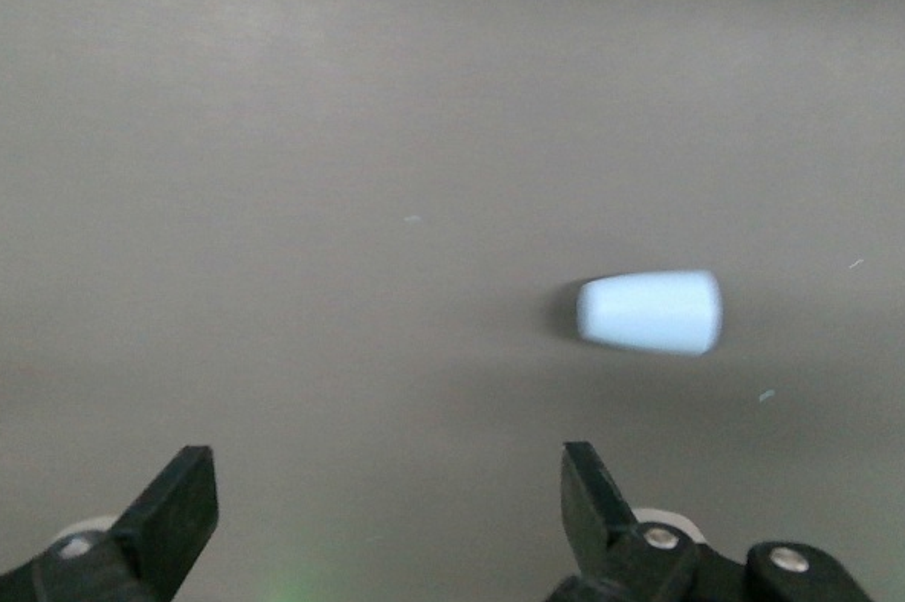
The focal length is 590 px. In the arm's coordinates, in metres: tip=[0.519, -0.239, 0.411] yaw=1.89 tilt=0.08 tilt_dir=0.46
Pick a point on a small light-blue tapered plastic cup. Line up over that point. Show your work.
Small light-blue tapered plastic cup: at (665, 312)
Where the gripper would land: (412, 250)
Error right in the image ≈ 0.223 m
Error up in the image ≈ -0.052 m
Image right, in the arm's axes = (cos(yaw), sin(yaw)) = (cos(1.89), sin(1.89)) = (-0.314, 0.949)
Image up, in the arm's axes = (-sin(yaw), cos(yaw)) = (-0.949, -0.314)
Move = error right × image right + error up × image up = 0.223 × (-0.314, 0.949) + (-0.052) × (-0.949, -0.314) = (-0.021, 0.228) m
New position = tip + move = (0.519, -0.239) + (-0.021, 0.228) = (0.498, -0.011) m
Length of the move = √((-0.021)² + 0.228²) = 0.229 m
Lined up to begin with (within 0.02 m)? 0.229 ≥ 0.02, so no
